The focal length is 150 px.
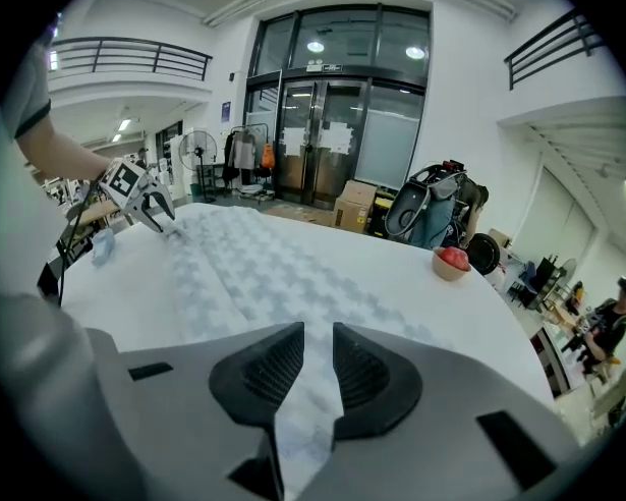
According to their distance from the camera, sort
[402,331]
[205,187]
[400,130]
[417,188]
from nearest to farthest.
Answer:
[402,331], [417,188], [400,130], [205,187]

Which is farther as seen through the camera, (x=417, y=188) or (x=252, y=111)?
(x=252, y=111)

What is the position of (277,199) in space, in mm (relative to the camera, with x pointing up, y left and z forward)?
(1186, 828, 3407)

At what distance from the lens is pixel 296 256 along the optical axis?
319mm

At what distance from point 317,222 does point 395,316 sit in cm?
236.7

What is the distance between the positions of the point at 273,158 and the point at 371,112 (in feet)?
6.457

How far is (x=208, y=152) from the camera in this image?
2984 millimetres

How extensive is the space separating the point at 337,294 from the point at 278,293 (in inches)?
3.66

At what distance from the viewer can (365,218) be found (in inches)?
79.21

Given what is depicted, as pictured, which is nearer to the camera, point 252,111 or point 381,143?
point 381,143

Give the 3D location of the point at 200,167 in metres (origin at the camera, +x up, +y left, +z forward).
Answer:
(1.911, 2.649, 2.870)

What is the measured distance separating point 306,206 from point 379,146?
181.7cm

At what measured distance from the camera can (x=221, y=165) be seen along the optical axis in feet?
9.860

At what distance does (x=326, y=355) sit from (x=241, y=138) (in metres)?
3.687

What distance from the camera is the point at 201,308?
0.185 m

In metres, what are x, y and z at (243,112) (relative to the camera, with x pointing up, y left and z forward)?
(3.154, 1.627, 2.645)

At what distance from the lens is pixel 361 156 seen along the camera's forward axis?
2.416m

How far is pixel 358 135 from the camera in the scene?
2236 millimetres

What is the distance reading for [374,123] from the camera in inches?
81.41

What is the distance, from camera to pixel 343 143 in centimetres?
239.5

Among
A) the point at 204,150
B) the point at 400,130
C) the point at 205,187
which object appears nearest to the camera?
the point at 400,130

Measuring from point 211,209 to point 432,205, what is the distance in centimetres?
132.8

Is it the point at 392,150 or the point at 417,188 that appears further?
the point at 392,150
